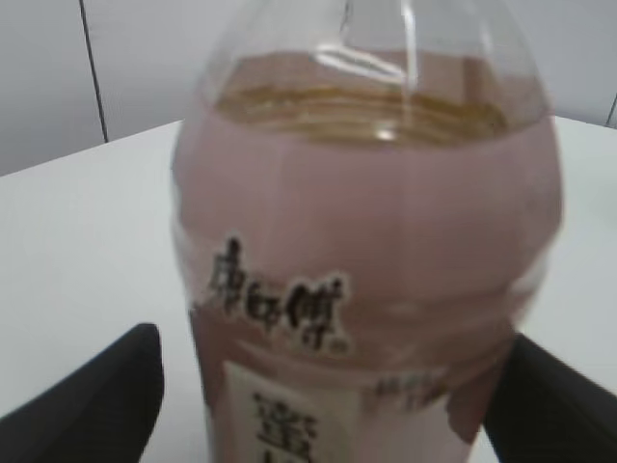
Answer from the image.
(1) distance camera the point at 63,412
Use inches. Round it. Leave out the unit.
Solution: 3
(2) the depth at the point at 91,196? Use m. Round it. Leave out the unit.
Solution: 0.38
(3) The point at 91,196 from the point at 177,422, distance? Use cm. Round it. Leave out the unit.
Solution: 23
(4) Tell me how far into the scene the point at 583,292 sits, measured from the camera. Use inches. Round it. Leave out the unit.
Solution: 12
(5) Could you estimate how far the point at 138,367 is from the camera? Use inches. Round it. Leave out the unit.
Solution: 4
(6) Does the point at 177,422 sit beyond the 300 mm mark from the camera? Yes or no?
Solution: no
